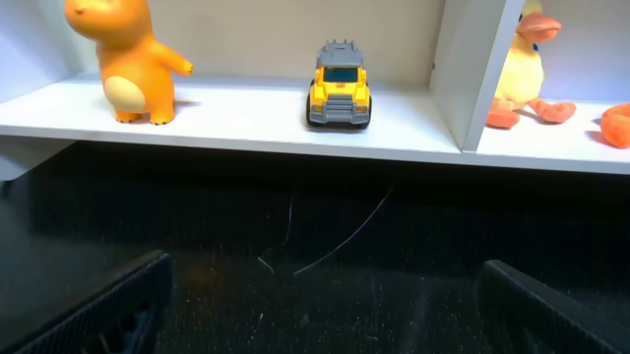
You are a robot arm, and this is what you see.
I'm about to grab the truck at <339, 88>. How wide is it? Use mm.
54
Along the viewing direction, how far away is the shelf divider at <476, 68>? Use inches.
10.3
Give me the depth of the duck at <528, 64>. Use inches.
12.6
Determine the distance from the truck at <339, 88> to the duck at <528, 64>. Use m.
0.199
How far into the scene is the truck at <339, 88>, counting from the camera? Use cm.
29.0
